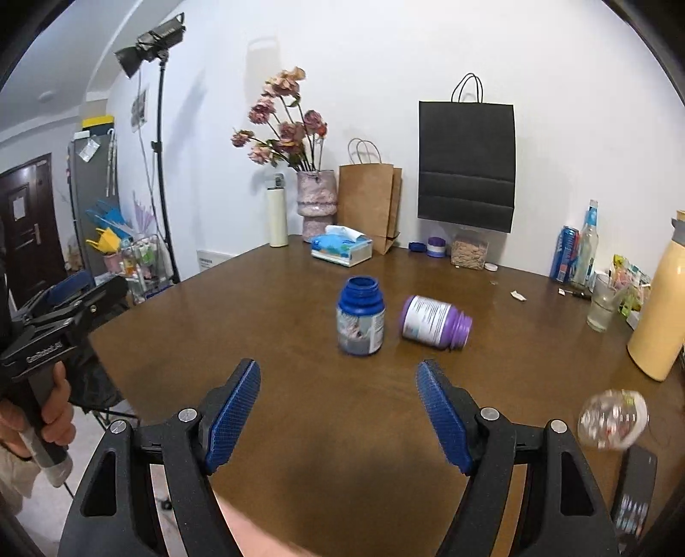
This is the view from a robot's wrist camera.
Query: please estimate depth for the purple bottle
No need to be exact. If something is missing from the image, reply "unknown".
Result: Roughly 34cm
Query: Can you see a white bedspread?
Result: Nope
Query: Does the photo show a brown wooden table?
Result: Yep
